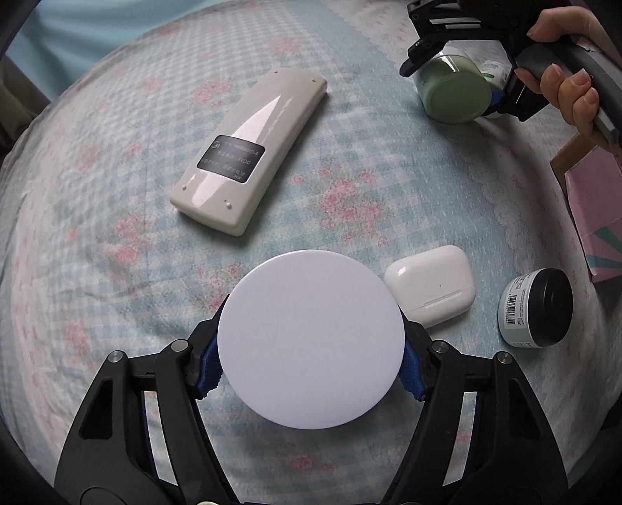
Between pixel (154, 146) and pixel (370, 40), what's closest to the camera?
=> Pixel (154, 146)
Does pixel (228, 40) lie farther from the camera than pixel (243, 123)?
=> Yes
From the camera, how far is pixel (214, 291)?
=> 5.2 in
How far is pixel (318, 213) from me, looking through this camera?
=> 5.9 in
